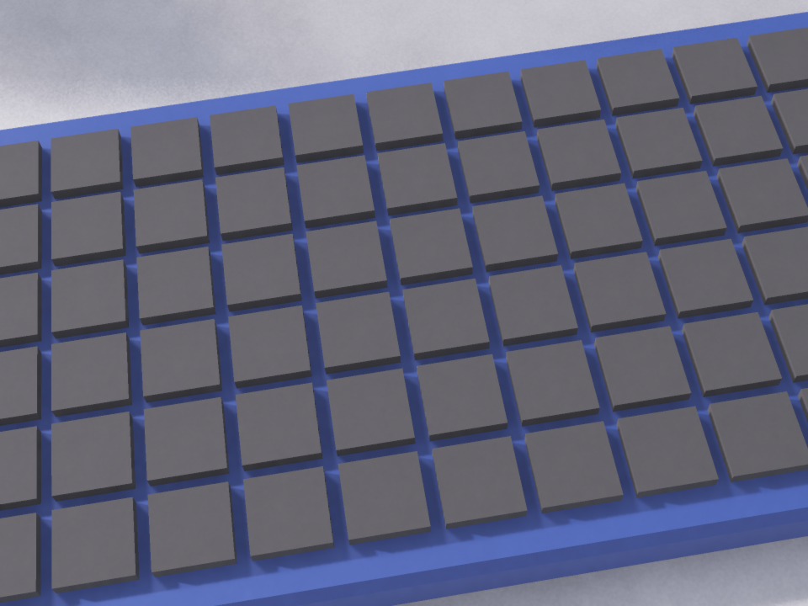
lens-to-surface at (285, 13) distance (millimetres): 323
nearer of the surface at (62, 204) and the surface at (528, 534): surface at (528, 534)
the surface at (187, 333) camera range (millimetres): 252
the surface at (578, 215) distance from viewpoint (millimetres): 264
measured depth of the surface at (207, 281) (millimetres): 259
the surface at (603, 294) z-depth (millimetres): 253
